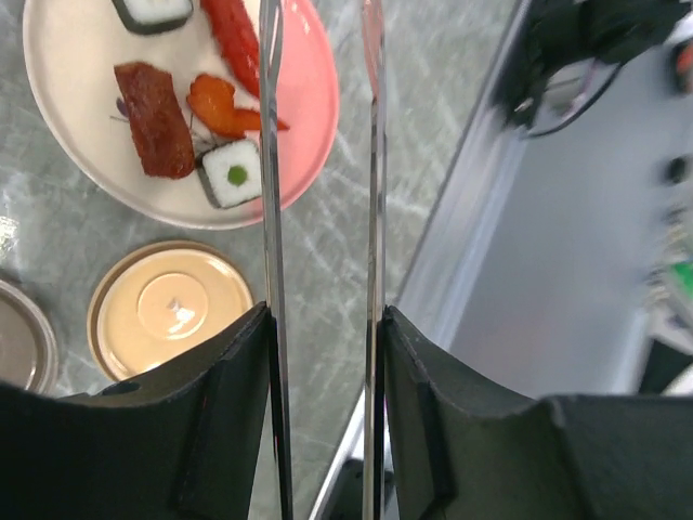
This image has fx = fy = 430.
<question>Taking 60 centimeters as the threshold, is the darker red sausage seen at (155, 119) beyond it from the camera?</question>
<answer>No</answer>
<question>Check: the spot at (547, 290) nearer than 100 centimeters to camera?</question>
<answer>Yes</answer>
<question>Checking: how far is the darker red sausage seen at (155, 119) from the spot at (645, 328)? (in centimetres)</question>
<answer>83.2 centimeters</answer>
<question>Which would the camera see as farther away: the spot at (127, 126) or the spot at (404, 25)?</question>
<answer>The spot at (404, 25)</answer>
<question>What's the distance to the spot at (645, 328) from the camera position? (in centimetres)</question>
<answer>74.0 centimeters</answer>
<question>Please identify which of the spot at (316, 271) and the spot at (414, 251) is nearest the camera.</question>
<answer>The spot at (316, 271)</answer>
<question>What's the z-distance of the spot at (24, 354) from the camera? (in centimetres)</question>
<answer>25.5 centimeters</answer>
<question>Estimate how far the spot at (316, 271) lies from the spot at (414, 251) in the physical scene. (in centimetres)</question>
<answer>11.3 centimeters</answer>
